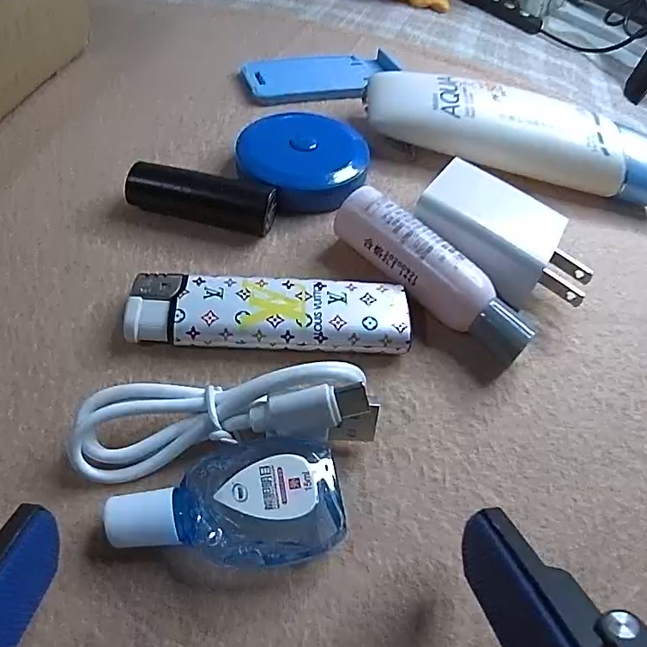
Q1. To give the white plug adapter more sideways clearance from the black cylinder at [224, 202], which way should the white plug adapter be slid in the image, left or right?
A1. right

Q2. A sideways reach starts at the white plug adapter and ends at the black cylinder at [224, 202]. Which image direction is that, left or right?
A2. left

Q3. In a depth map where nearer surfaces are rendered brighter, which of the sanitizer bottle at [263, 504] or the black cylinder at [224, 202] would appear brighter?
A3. the sanitizer bottle

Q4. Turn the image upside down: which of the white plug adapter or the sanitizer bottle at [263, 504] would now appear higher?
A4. the sanitizer bottle

